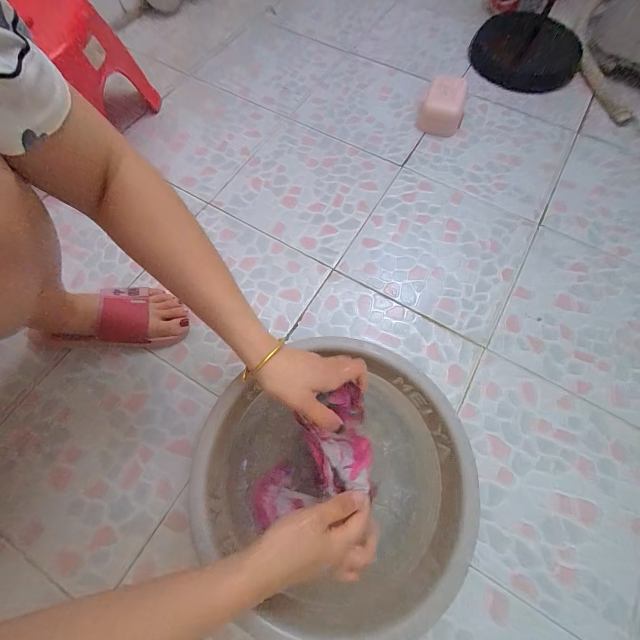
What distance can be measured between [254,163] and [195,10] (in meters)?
0.50

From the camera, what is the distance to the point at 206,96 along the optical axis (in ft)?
2.29

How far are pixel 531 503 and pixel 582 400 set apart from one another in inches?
7.11

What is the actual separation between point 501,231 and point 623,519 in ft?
1.56

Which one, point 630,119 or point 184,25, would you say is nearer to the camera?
point 630,119

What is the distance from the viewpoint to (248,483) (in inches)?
15.90

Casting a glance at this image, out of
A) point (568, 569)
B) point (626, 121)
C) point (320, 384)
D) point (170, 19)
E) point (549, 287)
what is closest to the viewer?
point (320, 384)

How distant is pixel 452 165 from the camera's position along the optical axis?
2.098 feet

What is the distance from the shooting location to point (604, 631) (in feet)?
1.23

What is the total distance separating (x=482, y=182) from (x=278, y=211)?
41.7cm

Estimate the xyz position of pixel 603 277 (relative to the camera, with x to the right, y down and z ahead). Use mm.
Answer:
(518, -78, 553)

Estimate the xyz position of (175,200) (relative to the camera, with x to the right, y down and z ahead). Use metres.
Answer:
(-0.134, -0.111, 0.280)

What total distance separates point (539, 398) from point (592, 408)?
0.08 meters

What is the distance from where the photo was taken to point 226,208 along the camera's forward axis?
605 millimetres

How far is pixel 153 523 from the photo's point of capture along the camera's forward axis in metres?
0.42

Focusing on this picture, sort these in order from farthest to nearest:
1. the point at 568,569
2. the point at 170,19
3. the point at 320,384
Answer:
the point at 170,19
the point at 568,569
the point at 320,384

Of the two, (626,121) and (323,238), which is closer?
(323,238)

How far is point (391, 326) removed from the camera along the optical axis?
1.710 feet

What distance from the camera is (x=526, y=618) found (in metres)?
0.38

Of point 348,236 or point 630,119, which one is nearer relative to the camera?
point 348,236

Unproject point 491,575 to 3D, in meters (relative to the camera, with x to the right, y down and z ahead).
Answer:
(0.224, 0.334, 0.396)

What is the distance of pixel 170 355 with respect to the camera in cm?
50.2

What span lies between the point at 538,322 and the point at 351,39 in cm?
81.4
